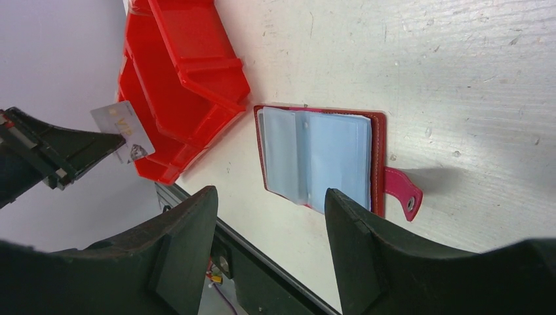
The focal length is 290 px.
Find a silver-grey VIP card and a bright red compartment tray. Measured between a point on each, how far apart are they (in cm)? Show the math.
Silver-grey VIP card: at (115, 117), depth ≈ 39.7 cm
Bright red compartment tray: at (178, 106), depth ≈ 38.4 cm
Gap in the image plane ≈ 9.5 cm
Depth gap = 39.7 - 38.4 = 1.3 cm
Straight-line distance = √(gap in the image plane² + depth gap²) = √(9.5² + 1.3²) = 9.6 cm
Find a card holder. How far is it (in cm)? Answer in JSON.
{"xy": [294, 131], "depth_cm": 27.4}
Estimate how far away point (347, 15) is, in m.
0.208
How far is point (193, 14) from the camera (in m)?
0.314
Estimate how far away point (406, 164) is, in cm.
20.4
